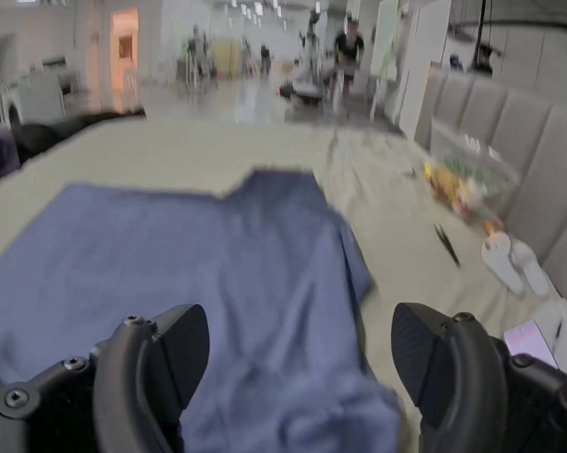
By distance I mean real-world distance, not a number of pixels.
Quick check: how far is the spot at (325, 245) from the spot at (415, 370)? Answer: Around 32.5 centimeters.
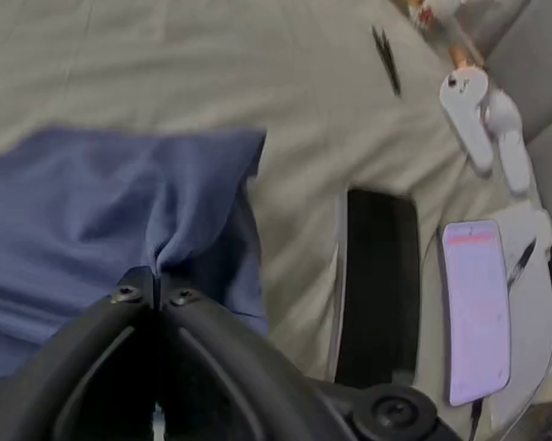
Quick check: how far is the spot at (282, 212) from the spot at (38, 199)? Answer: Around 16.8 centimeters.
